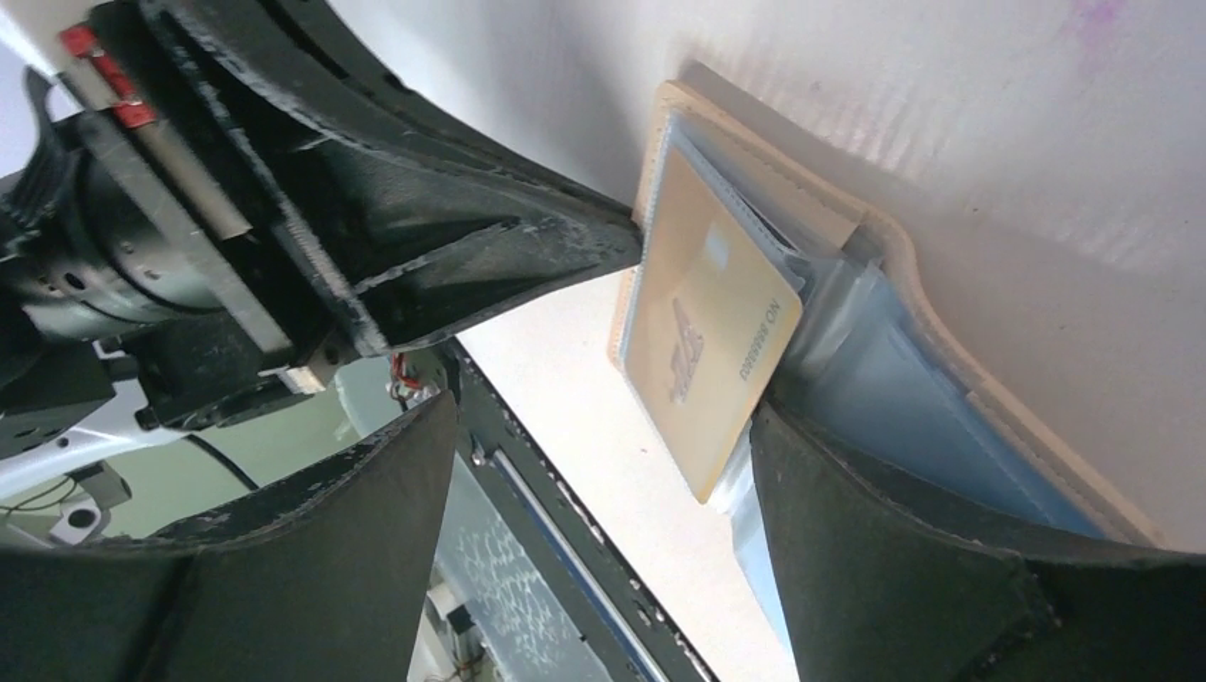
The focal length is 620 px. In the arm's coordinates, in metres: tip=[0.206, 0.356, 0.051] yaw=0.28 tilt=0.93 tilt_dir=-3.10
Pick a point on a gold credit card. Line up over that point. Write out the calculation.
Gold credit card: pixel (714, 313)
Where the gripper would land: (687, 363)
Offset right in the image ≈ 0.006 m
Offset up in the image ≈ 0.020 m
Image right, in the arm's axes = (cos(yaw), sin(yaw)) = (cos(0.28), sin(0.28)) = (0.961, 0.276)
Image up, in the arm's axes = (-sin(yaw), cos(yaw)) = (-0.276, 0.961)
Move = offset right × image right + offset up × image up = 0.006 × (0.961, 0.276) + 0.020 × (-0.276, 0.961) = (0.000, 0.021) m
Goal = tip + move = (0.206, 0.356) + (0.000, 0.021) = (0.206, 0.377) m
Distance to move = √(0.000² + 0.021²) = 0.021 m
Lined up before the move (within 0.02 m)? 0.021 ≥ 0.02, so no
